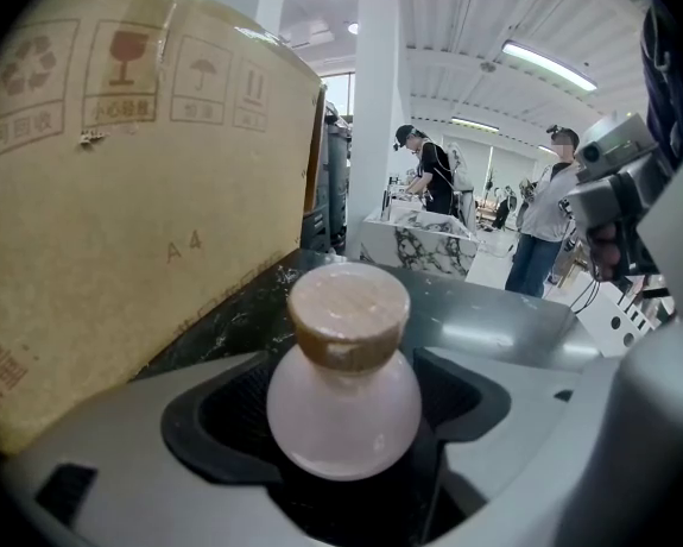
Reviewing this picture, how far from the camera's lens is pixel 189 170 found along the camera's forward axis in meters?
0.105

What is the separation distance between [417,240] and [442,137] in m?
5.645

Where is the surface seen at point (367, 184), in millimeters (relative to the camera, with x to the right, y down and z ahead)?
(175, -596, 1113)

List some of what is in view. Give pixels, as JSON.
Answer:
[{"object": "pink bottle", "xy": [341, 383]}]

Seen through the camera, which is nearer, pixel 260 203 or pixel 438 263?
pixel 260 203

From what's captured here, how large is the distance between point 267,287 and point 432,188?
1.851 meters

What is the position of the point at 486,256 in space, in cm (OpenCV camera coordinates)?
(249.9, -27.6, 256.9)

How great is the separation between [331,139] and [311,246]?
803 millimetres

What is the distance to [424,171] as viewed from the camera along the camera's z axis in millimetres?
1447

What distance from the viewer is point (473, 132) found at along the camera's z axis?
3455 millimetres

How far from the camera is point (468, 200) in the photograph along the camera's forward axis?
1510 mm

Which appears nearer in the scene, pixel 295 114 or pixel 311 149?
pixel 295 114

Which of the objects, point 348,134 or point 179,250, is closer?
point 179,250

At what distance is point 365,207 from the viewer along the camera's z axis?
47.51 inches

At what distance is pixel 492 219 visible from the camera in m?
3.720

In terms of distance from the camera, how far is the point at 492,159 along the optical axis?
3.564 metres

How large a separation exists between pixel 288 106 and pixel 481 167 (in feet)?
19.918

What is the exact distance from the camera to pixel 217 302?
0.606 feet
